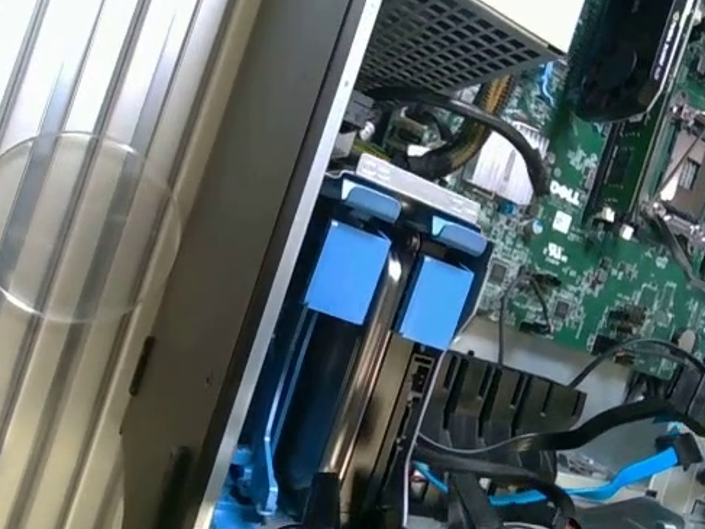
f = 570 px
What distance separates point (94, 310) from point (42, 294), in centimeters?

2.6 cm.

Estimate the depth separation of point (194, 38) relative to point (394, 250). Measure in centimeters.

11.5 cm.

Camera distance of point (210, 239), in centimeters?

22.5 cm.

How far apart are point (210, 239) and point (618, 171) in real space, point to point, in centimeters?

27.3 cm.

